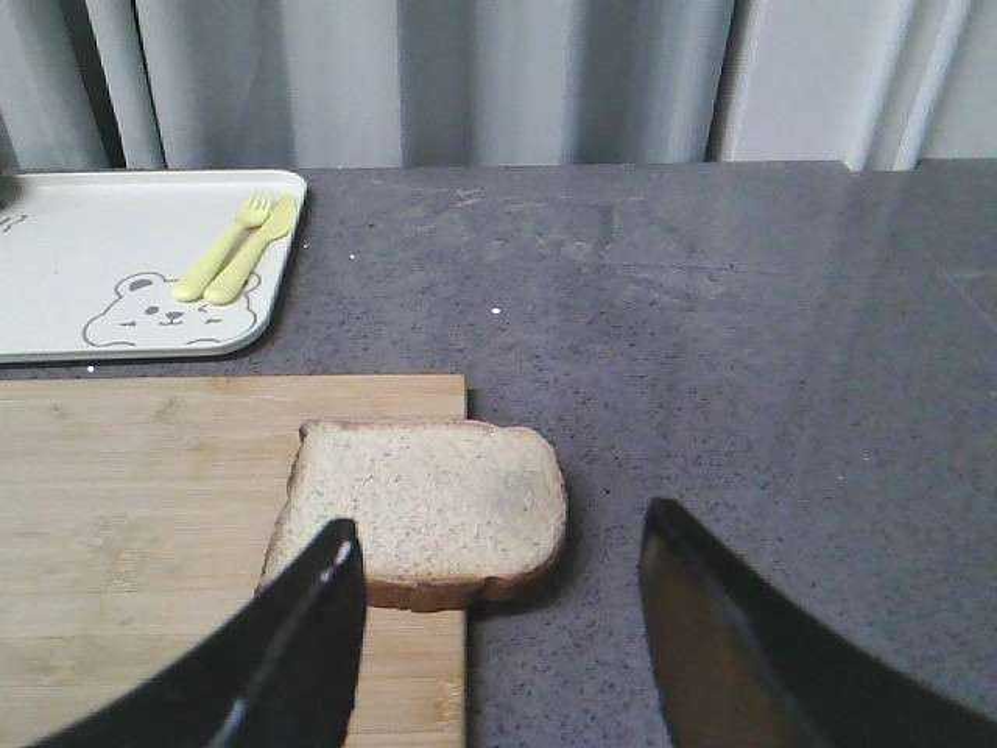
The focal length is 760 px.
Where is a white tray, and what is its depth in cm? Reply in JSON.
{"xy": [98, 245], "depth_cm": 61.3}
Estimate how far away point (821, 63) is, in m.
0.70
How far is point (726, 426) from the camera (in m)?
0.46
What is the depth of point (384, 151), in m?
0.76
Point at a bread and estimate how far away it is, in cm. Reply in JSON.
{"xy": [455, 502], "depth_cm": 37.1}
